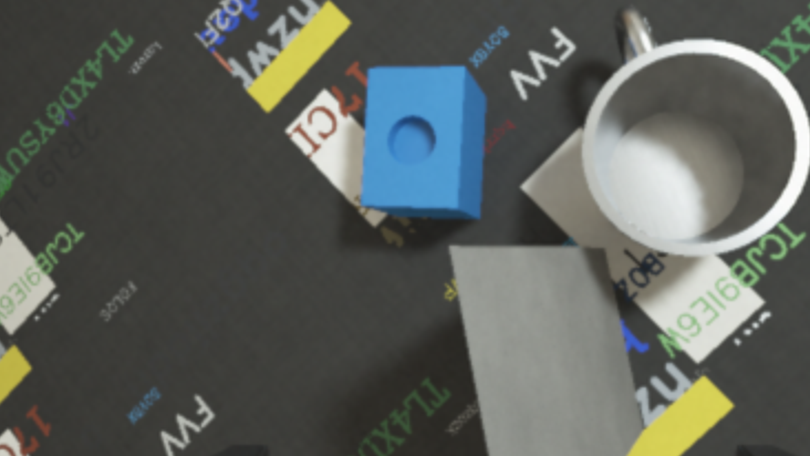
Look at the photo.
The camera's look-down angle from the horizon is 72 degrees.
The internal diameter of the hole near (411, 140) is 24mm.
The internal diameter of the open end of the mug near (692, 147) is 79mm.
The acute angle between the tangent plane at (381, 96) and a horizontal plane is 0 degrees.
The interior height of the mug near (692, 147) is 74mm.
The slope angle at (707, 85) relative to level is 85 degrees.
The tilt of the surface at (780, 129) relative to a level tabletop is 87 degrees.
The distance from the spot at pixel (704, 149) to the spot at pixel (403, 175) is 155mm.
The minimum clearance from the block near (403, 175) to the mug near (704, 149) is 58mm.
